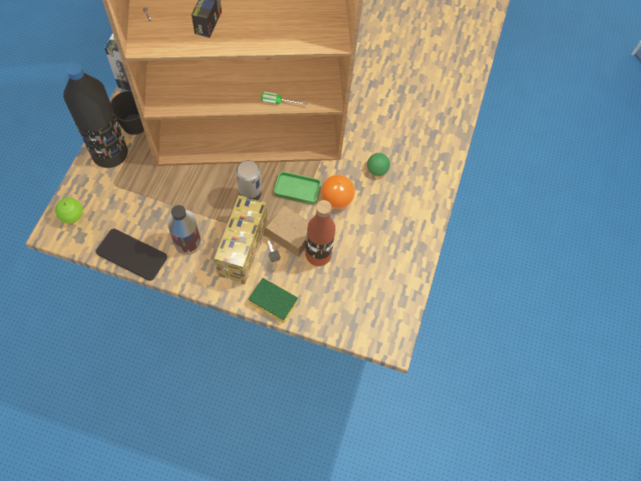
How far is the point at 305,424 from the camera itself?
213.4 centimetres

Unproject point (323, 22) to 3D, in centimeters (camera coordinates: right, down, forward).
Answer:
(0.5, -43.5, 134.9)

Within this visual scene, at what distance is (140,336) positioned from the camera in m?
2.230

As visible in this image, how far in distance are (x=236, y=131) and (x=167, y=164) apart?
0.625 feet

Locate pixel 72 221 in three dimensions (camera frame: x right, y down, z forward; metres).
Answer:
(-0.565, -0.044, 1.534)

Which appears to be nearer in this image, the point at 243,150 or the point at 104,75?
the point at 243,150

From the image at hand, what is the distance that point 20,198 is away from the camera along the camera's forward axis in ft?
7.968

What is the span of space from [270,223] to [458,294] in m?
1.034

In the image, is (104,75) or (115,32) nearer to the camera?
(115,32)

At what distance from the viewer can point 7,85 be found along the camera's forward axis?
2.638 meters

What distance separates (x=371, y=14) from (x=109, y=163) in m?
0.831

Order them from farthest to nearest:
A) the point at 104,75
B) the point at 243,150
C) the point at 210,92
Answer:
1. the point at 104,75
2. the point at 243,150
3. the point at 210,92

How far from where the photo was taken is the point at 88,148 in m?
1.572

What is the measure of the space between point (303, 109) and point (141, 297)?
109.4 centimetres

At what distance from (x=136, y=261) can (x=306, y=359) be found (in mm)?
867

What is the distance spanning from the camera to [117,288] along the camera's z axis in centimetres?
229.8

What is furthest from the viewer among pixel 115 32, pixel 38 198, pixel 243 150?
pixel 38 198

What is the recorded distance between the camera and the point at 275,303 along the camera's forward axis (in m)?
1.476

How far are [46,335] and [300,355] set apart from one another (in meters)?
0.839

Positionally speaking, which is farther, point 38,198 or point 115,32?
point 38,198

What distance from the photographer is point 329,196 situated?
61.35 inches

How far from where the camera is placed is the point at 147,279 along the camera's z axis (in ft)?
4.937

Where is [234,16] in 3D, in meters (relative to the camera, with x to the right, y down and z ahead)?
(-0.171, -0.446, 1.345)
